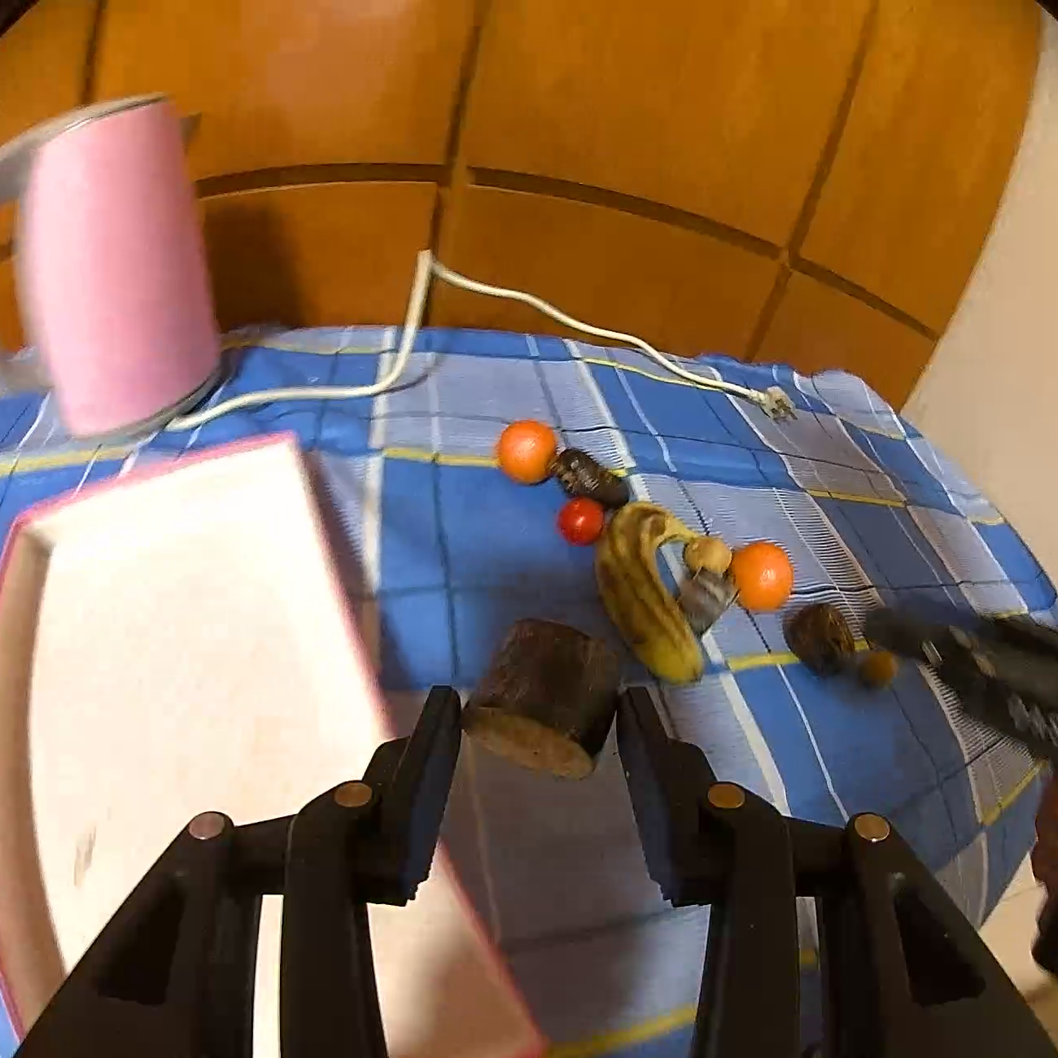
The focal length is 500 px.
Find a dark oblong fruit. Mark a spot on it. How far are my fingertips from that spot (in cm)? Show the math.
Where the fingertips would meet: pixel (535, 697), depth ~ 13.1 cm
Dark oblong fruit: pixel (589, 476), depth ~ 28.4 cm
Ahead = object depth - fingertip depth = 28.4 - 13.1 = 15.3 cm
Right of the fingertips ~ 3.1 cm
Down from the fingertips ~ -8.7 cm
Total distance = sqrt(ahead**2 + right**2 + down**2) = sqrt(15.3**2 + 3.1**2 + (-8.7)**2) = 17.9 cm
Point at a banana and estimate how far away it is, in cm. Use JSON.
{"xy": [642, 602], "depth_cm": 23.4}
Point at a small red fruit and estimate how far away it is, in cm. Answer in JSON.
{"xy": [581, 521], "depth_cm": 27.1}
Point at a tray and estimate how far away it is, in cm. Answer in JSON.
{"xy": [158, 618], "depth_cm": 18.7}
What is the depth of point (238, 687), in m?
0.178
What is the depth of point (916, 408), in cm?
65.1
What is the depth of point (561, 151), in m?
0.342
